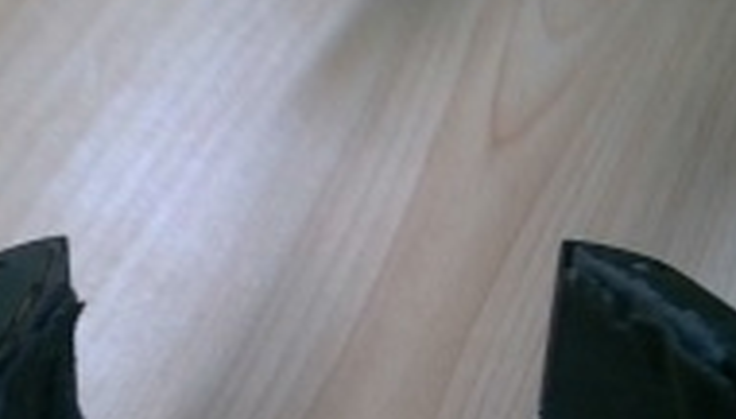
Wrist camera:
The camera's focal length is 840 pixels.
**Is the surface at (393, 83) or is the surface at (79, 281) the farther one from the camera?**
the surface at (393, 83)

**What's the depth of the surface at (513, 215) in this frame? No need to be exact.**
0.17 m

**Please report the distance between the lens and the surface at (644, 87). No need to be exact.**
0.19 m

**Estimate how far from the lens the surface at (153, 79) is. No need to be exact.**
0.17 m

**Can you tell how far the surface at (598, 215) is from the camera? No need to be exact.**
0.18 m

**how far away is the surface at (586, 91) from the camera in this shot
No need to be exact.**
0.19 m

